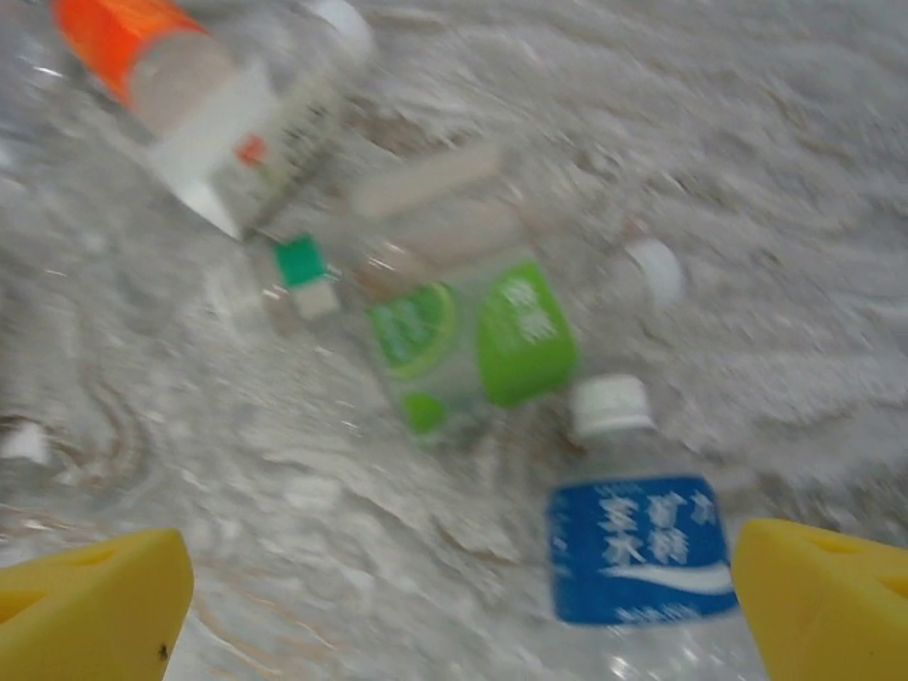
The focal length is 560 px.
If you removed whichever of the green-labelled bottle near (475, 342) or the orange-and-white bottle near (197, 95) is further left in the image, which would remain? -> the green-labelled bottle
If the image is rotated 180 degrees, which side of the orange-and-white bottle near (197, 95) does the blue-labelled bottle near (646, 545) end up on: right or left? -> left
Suppose scene points in front of the lens get negative z values. Which object's z is the maximum of the two, the orange-and-white bottle near (197, 95) or the blue-labelled bottle near (646, 545)? -> the blue-labelled bottle
When packing items in order from the camera's right side to its left side, would the gripper be packed after the blue-labelled bottle near (646, 545)? -> yes
